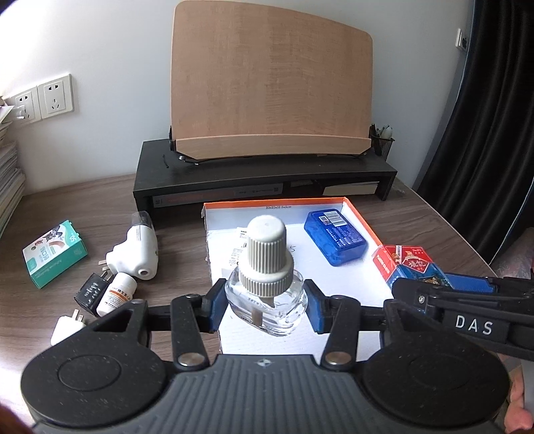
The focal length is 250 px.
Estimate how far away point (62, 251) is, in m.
0.261
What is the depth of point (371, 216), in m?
0.456
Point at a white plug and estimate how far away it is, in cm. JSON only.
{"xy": [67, 329], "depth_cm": 18.8}
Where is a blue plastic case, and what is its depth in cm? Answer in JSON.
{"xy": [335, 237], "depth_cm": 34.3}
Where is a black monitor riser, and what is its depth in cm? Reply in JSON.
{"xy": [267, 173], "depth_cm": 37.7}
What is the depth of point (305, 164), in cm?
41.4
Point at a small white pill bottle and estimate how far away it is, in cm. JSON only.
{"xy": [117, 293], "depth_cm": 23.5}
